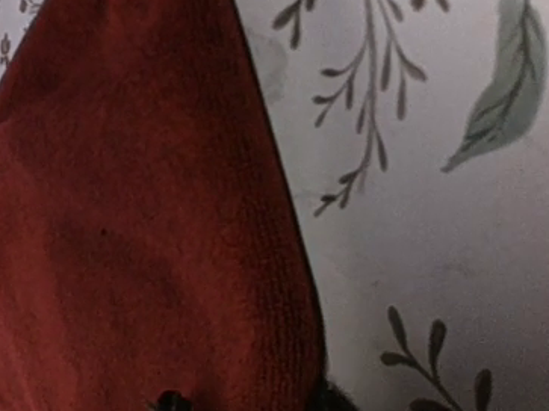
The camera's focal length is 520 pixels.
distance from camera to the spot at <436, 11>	74 mm
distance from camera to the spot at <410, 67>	79 mm
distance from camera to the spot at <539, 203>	68 mm
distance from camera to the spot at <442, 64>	75 mm
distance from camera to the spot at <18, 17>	193 mm
